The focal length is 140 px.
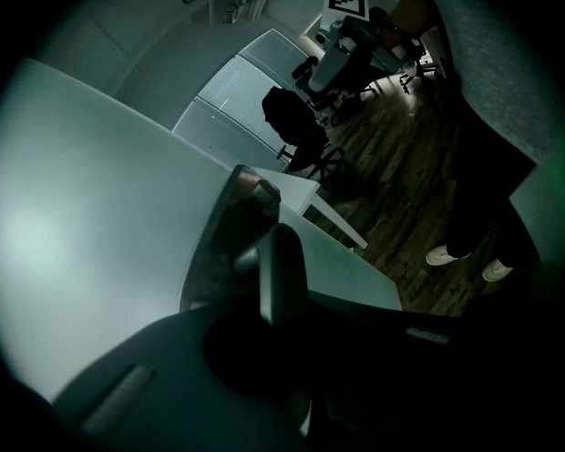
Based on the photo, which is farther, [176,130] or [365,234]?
[176,130]

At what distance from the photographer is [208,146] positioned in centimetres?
202.9

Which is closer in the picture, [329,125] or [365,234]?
[365,234]

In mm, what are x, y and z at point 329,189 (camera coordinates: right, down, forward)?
(556, -438, 1544)

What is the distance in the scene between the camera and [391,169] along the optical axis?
0.981 meters

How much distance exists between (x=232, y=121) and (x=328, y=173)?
1908 millimetres

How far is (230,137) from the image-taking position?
6.875ft

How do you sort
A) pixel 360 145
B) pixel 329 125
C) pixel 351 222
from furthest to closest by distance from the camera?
1. pixel 329 125
2. pixel 360 145
3. pixel 351 222

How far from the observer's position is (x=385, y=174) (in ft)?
3.333

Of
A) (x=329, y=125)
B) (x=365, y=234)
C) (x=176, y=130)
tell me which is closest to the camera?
(x=365, y=234)

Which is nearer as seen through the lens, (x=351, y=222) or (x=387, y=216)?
(x=387, y=216)

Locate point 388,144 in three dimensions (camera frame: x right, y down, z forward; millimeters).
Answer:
(1094, -837, 1070)

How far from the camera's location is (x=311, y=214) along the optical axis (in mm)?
1613

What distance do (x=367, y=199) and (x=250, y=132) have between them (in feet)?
7.439

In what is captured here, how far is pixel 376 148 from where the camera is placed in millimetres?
1181

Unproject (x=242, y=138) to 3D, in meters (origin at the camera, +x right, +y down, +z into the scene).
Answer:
(-0.722, -1.593, 2.176)

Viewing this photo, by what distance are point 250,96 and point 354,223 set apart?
8.922ft

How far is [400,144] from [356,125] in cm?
91.9

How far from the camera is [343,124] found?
6.080 feet

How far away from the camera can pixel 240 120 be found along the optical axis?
2.023 m

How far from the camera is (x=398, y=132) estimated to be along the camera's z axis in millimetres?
998

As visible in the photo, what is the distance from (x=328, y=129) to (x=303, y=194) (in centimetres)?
241.9

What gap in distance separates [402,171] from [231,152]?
8.242ft
